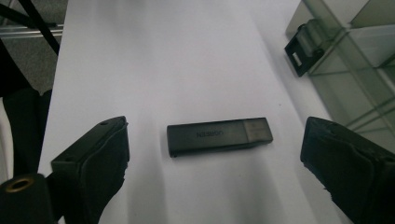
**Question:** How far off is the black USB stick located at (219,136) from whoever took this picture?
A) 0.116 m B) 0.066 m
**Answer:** A)

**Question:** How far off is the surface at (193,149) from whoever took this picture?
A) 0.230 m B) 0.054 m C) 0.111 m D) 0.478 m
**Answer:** C)

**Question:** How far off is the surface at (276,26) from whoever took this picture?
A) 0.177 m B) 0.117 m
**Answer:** A)

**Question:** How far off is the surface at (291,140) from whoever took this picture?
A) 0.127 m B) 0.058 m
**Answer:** A)

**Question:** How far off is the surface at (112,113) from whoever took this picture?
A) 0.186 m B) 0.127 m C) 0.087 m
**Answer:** B)

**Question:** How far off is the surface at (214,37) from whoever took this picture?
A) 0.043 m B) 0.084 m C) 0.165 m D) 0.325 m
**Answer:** C)

